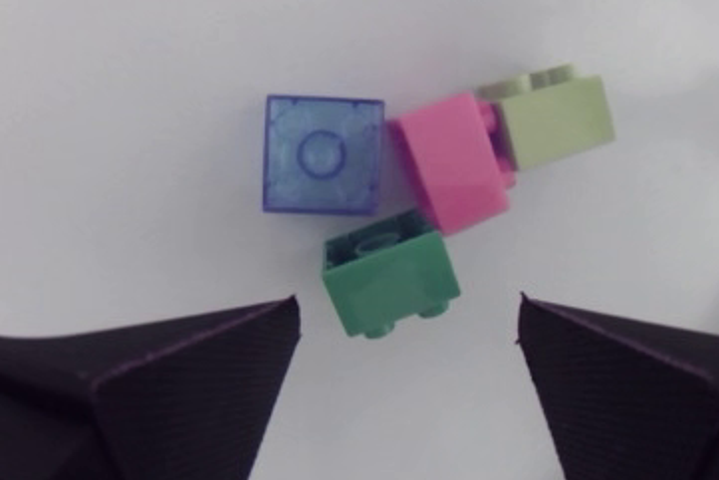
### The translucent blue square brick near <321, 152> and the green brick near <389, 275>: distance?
1.4 inches.

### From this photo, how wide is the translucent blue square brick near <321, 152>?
1.2 inches.

